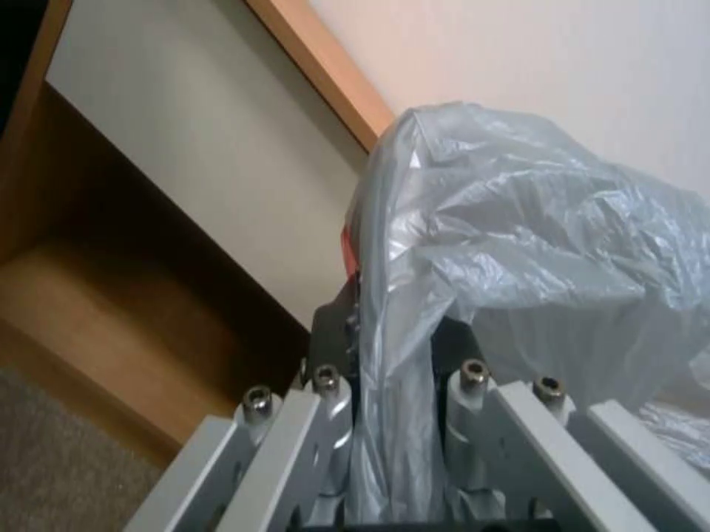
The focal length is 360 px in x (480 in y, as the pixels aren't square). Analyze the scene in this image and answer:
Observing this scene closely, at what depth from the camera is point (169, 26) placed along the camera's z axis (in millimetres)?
287

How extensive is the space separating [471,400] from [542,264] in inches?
3.28

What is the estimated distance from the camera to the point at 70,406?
456 millimetres

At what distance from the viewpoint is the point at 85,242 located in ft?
1.720

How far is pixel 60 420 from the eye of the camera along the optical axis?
447mm

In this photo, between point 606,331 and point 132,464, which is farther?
point 132,464

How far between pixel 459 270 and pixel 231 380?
526 millimetres

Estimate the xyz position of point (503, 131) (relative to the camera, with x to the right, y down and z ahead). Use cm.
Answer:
(6.7, -4.8, 16.1)

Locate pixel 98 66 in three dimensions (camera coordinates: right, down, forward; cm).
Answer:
(-21.6, -13.1, 29.8)

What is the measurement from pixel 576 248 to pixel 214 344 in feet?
1.840

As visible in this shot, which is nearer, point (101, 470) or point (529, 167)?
point (529, 167)

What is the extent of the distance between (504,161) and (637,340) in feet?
0.284

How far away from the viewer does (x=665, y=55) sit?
43.3 cm

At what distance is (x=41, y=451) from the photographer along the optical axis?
421 mm

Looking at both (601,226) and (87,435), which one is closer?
(601,226)

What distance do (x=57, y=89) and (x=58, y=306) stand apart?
24.7 centimetres

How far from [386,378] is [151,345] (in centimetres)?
51.2

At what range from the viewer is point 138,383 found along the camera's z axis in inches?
18.75

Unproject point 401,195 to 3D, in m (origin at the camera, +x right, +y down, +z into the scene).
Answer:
(0.018, -0.023, 0.142)

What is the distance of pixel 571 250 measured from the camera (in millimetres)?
163

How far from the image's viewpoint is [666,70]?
1.442 ft
